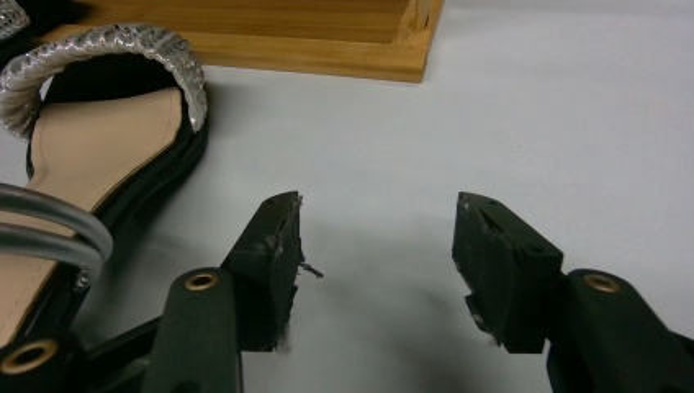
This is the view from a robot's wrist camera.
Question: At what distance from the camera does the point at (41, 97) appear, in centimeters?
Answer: 19.3 centimeters

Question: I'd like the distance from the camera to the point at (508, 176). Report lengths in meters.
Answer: 0.148 meters

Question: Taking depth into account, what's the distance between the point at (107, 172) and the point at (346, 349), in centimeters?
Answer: 11.0 centimeters

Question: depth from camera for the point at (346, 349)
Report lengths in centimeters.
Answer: 11.4 centimeters

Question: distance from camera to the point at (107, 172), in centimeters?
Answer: 13.5 centimeters

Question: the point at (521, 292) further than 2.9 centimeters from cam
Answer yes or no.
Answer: Yes

